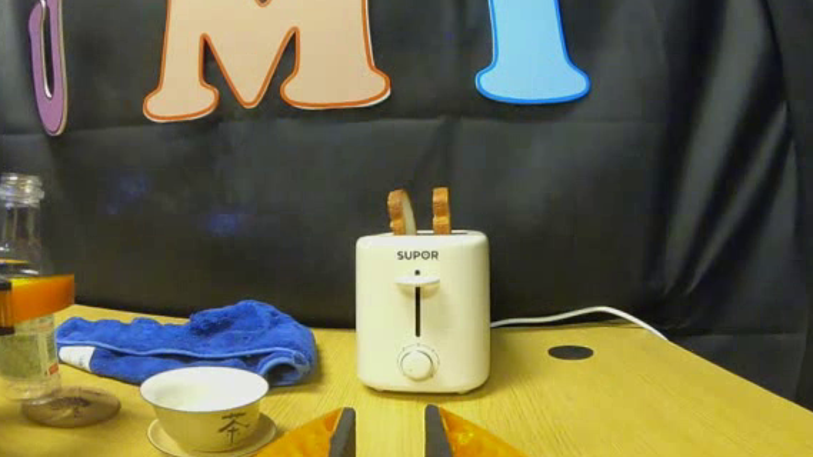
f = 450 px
Q1. After spinning the image a full circle, would the white teacup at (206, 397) lie left or right of centre?
A1. left

Q2. Is the white toaster the wrong answer to 'which is more to the right in this image, the white toaster or the white teacup?'
A2. no

